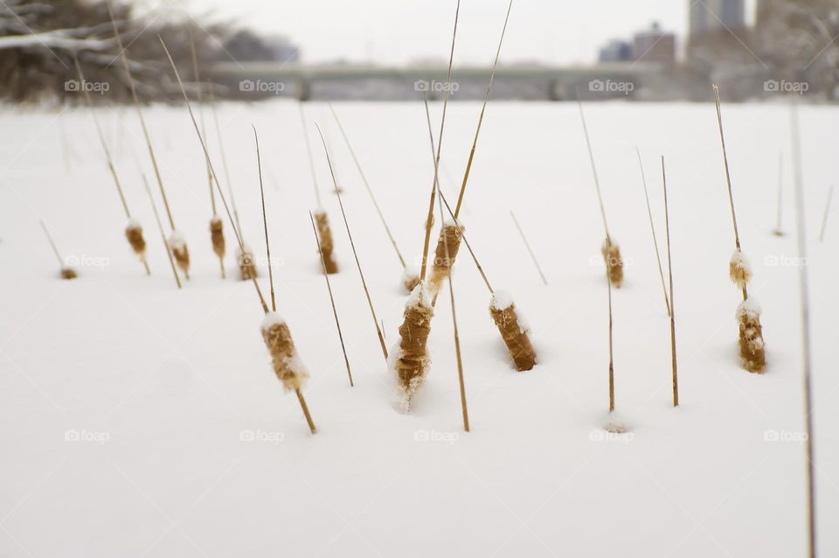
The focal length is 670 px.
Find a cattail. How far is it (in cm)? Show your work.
Location: (742, 279)
Edges: (716, 87), (755, 371)
Size in the image = √((755 - 716)² + (371 - 87)²) = 287 px
Real size ≈ 44.2 cm
Depth = focal length · real size / size in the image = 670 · 44.2 / 287 = 103.2 cm
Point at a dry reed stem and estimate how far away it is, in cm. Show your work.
Location: (672, 300)
Edges: (663, 158), (677, 405)
Size in the image = √((677 - 663)² + (405 - 158)²) = 247 px
Real size ≈ 34.9 cm
Depth = focal length · real size / size in the image = 670 · 34.9 / 247 = 94.7 cm
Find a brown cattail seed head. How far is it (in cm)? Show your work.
Location: (413, 345)
Edges: (405, 410), (421, 283)
Size in the image = √((421 - 405)² + (410 - 283)²) = 128 px
Real size ≈ 18.3 cm
Depth = focal length · real size / size in the image = 670 · 18.3 / 128 = 95.8 cm
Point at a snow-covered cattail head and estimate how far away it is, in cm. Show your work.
Location: (512, 331)
Edges: (495, 291), (530, 369)
Size in the image = √((530 - 495)² + (369 - 291)²) = 85 px
Real size ≈ 13.3 cm
Depth = focal length · real size / size in the image = 670 · 13.3 / 85 = 104.8 cm
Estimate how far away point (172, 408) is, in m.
0.97
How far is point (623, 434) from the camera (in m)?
0.92
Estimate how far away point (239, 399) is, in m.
1.00
